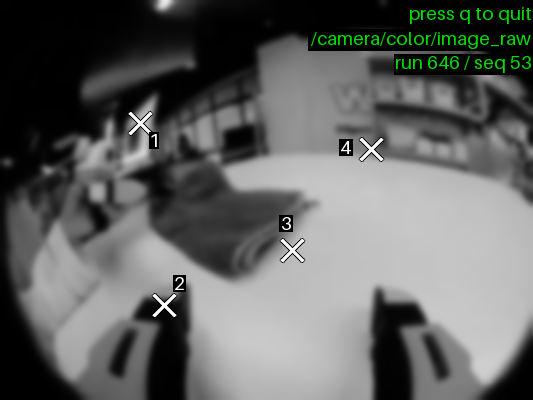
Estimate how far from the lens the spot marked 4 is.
It's roughly 2.160 m from the lens.

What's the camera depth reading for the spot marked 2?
About 0.068 m from the camera.

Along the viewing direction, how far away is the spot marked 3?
About 0.205 m from the camera.

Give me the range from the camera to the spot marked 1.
It's 0.465 m away.

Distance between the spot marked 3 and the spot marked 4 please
I get 2.533 m.

